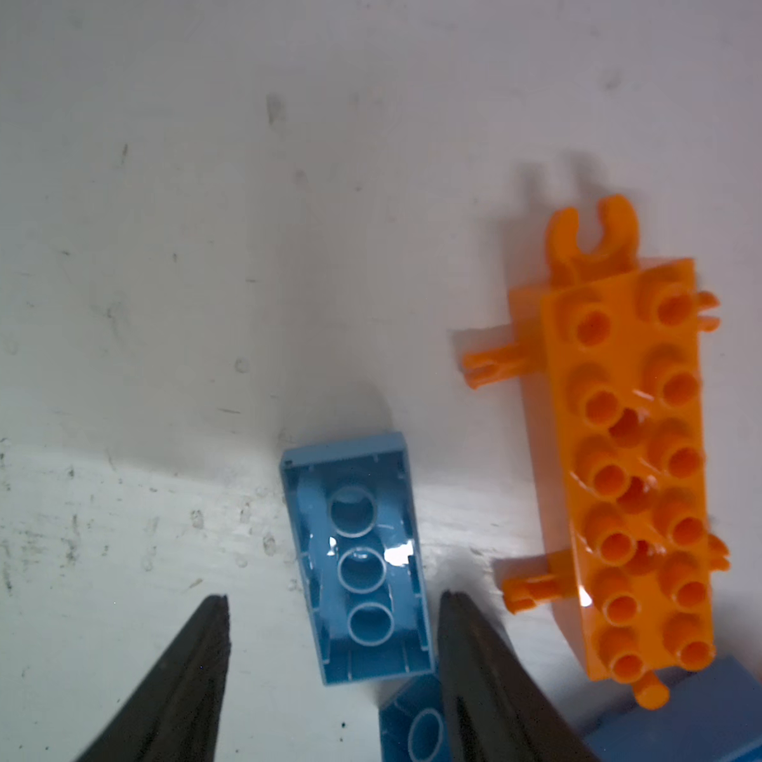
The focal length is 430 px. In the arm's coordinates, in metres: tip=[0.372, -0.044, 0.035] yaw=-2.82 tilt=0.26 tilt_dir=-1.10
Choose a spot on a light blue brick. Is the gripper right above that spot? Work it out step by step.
Light blue brick: pixel (357, 557)
Where the gripper would land: (338, 564)
Offset right in the picture: about 0.005 m
Offset up in the picture: about 0.000 m
Picture right, in the arm's axes = (cos(yaw), sin(yaw)) = (cos(-2.82), sin(-2.82)) = (-0.949, -0.316)
Picture up, in the arm's axes = (-sin(yaw), cos(yaw)) = (0.316, -0.949)
Move = offset right * picture right + offset up * picture up = 0.005 * (-0.949, -0.316) + 0.000 * (0.316, -0.949) = (-0.005, -0.002) m
Goal = tip + move = (0.372, -0.044) + (-0.005, -0.002) = (0.367, -0.046) m
Distance to move = sqrt((-0.005)^2 + (-0.002)^2) = 0.005 m
Lined up (within 0.02 m)? 0.005 < 0.02, so yes
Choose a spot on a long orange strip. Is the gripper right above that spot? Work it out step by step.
Long orange strip: pixel (628, 475)
Where the gripper would land: (338, 564)
Offset right in the picture: about 0.065 m
Offset up in the picture: about 0.029 m
Picture right, in the arm's axes = (cos(yaw), sin(yaw)) = (cos(-2.82), sin(-2.82)) = (-0.949, -0.316)
Picture up, in the arm's axes = (-sin(yaw), cos(yaw)) = (0.316, -0.949)
Move = offset right * picture right + offset up * picture up = 0.065 * (-0.949, -0.316) + 0.029 * (0.316, -0.949) = (-0.053, -0.048) m
Goal = tip + move = (0.372, -0.044) + (-0.053, -0.048) = (0.319, -0.092) m
Distance to move = sqrt((-0.053)^2 + (-0.048)^2) = 0.072 m
Lined up (within 0.02 m)? 0.072 >= 0.02, so no
